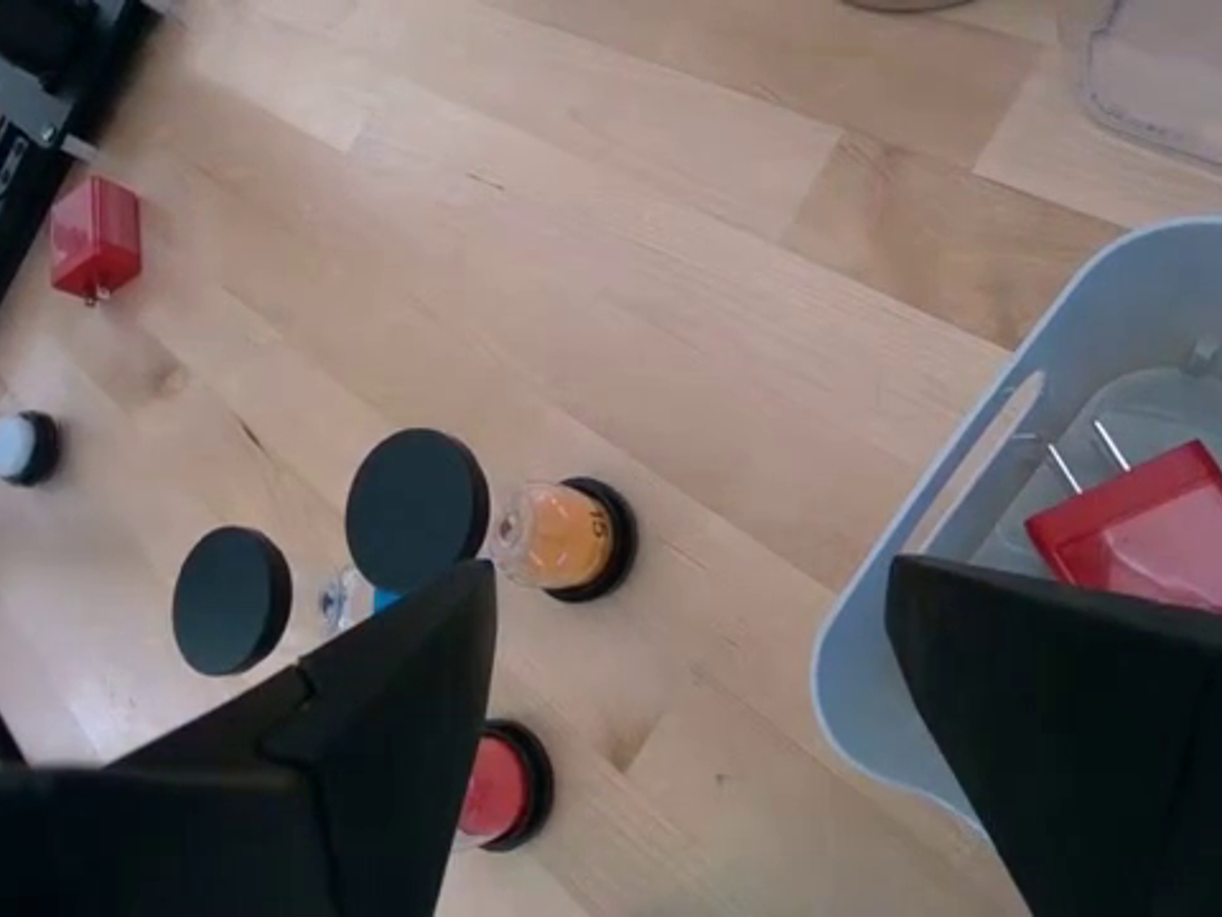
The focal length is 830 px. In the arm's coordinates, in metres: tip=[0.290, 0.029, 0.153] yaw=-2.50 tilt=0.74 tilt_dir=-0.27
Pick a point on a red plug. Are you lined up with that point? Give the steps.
Red plug: at (1151, 536)
Spot straight below the gripper: (865, 610)
Error right in the picture ≈ 0.060 m
Error up in the picture ≈ 0.018 m
Picture right, in the arm's axes = (cos(yaw), sin(yaw)) = (cos(-2.50), sin(-2.50)) = (-0.801, -0.598)
Picture up, in the arm's axes = (-sin(yaw), cos(yaw)) = (0.598, -0.801)
Move = error right × picture right + error up × picture up = 0.060 × (-0.801, -0.598) + 0.018 × (0.598, -0.801) = (-0.037, -0.050) m
Goal = tip + move = (0.290, 0.029) + (-0.037, -0.050) = (0.253, -0.021) m
Length of the move = √((-0.037)² + (-0.050)²) = 0.062 m
Lined up (within 0.02 m)? 0.062 ≥ 0.02, so no
